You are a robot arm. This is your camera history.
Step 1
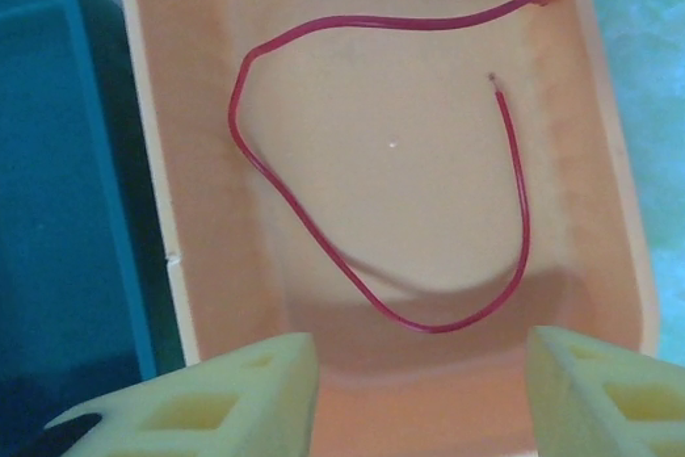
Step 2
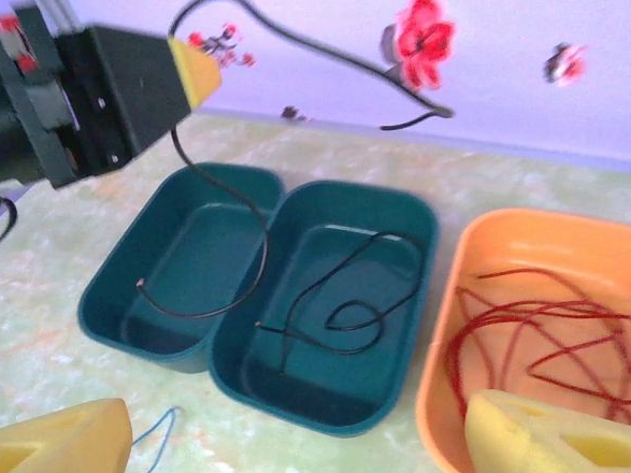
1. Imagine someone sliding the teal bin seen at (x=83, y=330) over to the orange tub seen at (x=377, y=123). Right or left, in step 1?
right
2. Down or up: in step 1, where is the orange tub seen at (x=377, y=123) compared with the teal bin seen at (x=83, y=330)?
up
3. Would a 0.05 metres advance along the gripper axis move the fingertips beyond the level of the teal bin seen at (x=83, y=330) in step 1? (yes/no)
no
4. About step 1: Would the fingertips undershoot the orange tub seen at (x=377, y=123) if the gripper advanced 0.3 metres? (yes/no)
no
